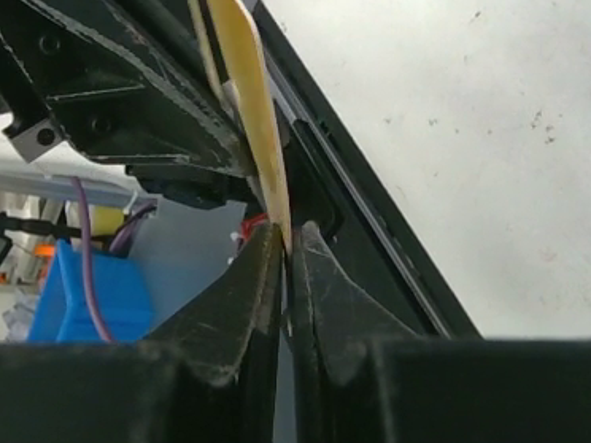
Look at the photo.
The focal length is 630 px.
[request] In this image, is the spot at (461, 248) over 0.29 m away from the camera?
[reply] Yes
[request] I'd like to know how much farther the spot at (474, 242) is than the spot at (45, 346) from where the camera is. A rough figure will do. Tell me briefly.
[reply] 0.36 m more distance.
[request] What depth would a depth sensor at the camera report for the spot at (127, 86)? A rough figure will do. Answer in a sentence.
[reply] It's about 0.18 m away.
[request] What's the distance to the spot at (434, 361) from the camera position? A rough figure will do. Tell me briefly.
[reply] Estimated at 0.03 m.
[request] Okay, the spot at (458, 150) versus the spot at (193, 407): which one's closer to the camera? Tell me briefly.
[reply] The spot at (193, 407), I think.
[request] The spot at (193, 407) from the spot at (474, 242), distance? A rough figure will do. Answer in a sentence.
[reply] It's about 0.37 m.
[request] Please give distance of the spot at (434, 361) from the spot at (458, 150). A rough figure will do. Tell me briefly.
[reply] Close to 0.40 m.
